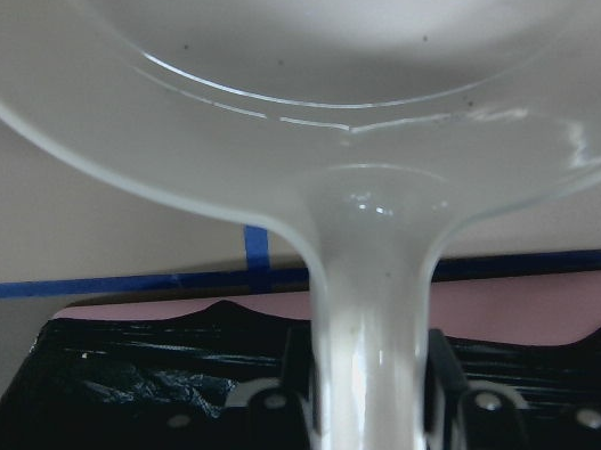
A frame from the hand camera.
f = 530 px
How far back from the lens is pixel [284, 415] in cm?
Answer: Approximately 10.6 centimeters.
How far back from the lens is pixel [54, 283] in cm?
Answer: Approximately 25.9 centimeters.
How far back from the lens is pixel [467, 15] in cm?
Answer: Approximately 17.2 centimeters.
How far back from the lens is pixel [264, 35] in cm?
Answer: Approximately 17.8 centimeters.
